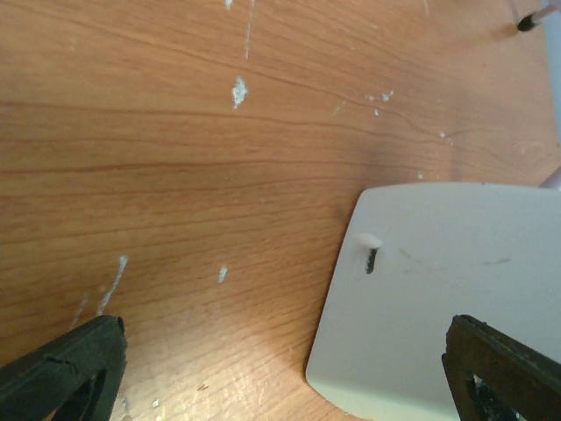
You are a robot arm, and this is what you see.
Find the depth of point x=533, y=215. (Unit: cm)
13.0
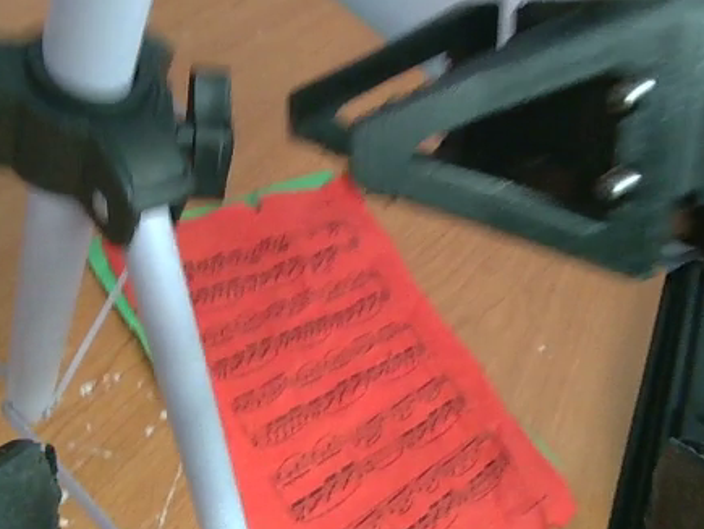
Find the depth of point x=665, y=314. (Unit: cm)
62.3
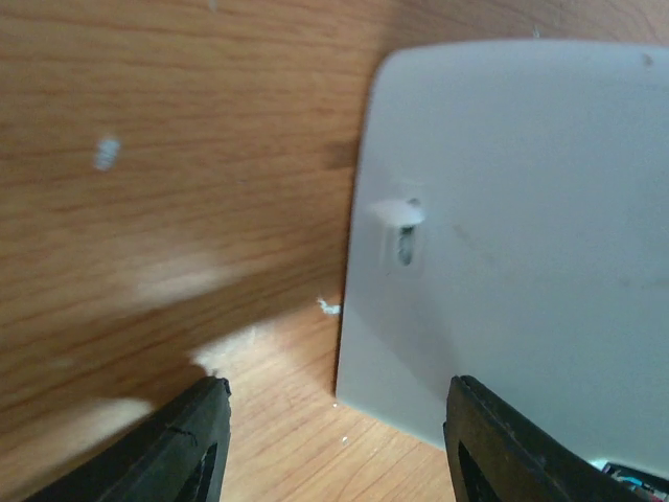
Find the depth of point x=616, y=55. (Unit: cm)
7.1
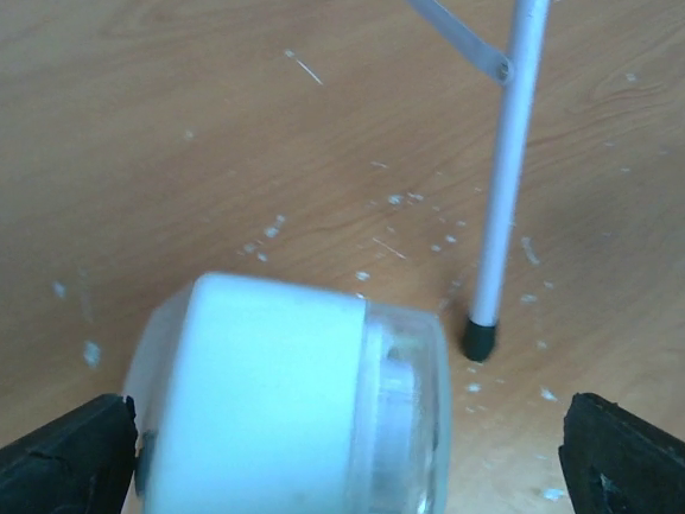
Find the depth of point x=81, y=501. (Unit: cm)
7.9
